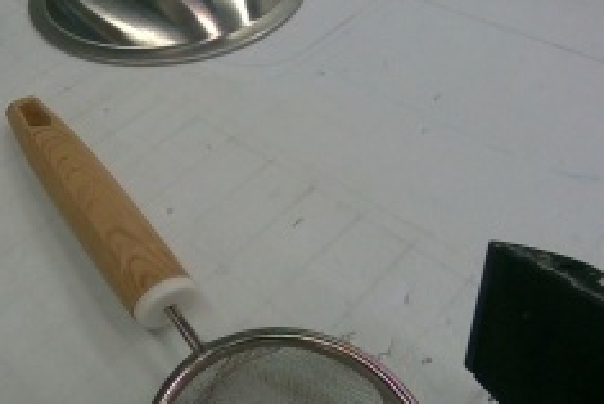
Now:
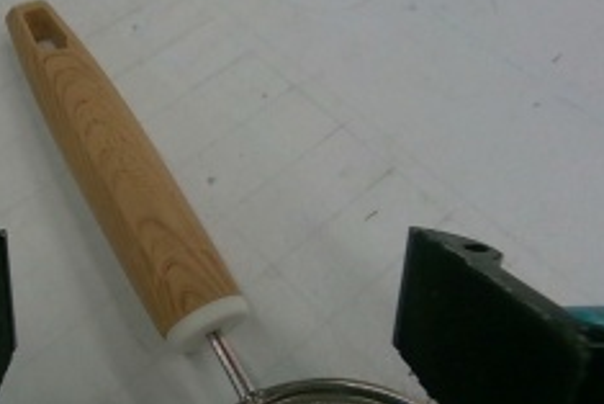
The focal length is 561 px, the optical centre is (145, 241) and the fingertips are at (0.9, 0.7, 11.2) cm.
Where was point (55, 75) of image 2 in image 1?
[43, 143]
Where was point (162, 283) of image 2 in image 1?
[127, 273]
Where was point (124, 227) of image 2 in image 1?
[98, 240]
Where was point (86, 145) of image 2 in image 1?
[67, 187]
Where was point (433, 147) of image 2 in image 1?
[344, 169]
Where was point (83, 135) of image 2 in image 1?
[64, 180]
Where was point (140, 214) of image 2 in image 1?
[108, 228]
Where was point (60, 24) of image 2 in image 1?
[46, 111]
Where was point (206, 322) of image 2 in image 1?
[161, 296]
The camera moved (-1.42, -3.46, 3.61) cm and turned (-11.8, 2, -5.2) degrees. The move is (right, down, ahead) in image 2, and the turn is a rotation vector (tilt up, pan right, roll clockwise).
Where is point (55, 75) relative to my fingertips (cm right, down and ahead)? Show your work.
In image 1: (43, 143)
Lens distortion: small
Without the rotation = (43, 143) rotated by (11.8, -2, 5.2) degrees = (31, 6)
Parallax in y = 6 - 75 = -69 px
Pixels from centre = 6 - 241 = -235 px
Depth = (focal length × move down - pixels from centre × move ahead) / parallax = (561 × (-3.46) - (-235) × 3.61) / (-69) = (-1941.06 - (-848.35)) / (-69) = -1092.71 / (-69) = 15.8 cm
Right of the camera = (x - centre x) × depth / focal length = (55 - 145) × 15.8 / 561 = -2.5 cm
Down from the camera = (y - centre y) × depth / focal length = (75 - 241) × 15.8 / 561 = -4.7 cm
Offset = (right, down, depth) - fingertips = (-2.5, -4.7, 15.8) - (0.9, 0.7, 11.2) = (-3.4, -5.4, 4.6) cm
Between the fingers? no
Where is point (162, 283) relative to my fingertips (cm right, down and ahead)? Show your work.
In image 1: (127, 273)
Lens distortion: small
Without the rotation = (127, 273) rotated by (11.8, -2, 5.2) degrees = (109, 154)
Parallax in y = 154 - 283 = -129 px
Pixels from centre = 154 - 241 = -87 px
Depth = (focal length × move down - pixels from centre × move ahead) / parallax = (561 × (-3.46) - (-87) × 3.61) / (-129) = (-1941.06 - (-314.07)) / (-129) = -1626.99 / (-129) = 12.6 cm
Right of the camera = (x - centre x) × depth / focal length = (162 - 145) × 12.6 / 561 = 0.4 cm
Down from the camera = (y - centre y) × depth / focal length = (283 - 241) × 12.6 / 561 = 0.9 cm
Offset = (right, down, depth) - fingertips = (0.4, 0.9, 12.6) - (0.9, 0.7, 11.2) = (-0.5, 0.2, 1.4) cm
Between the fingers? maybe
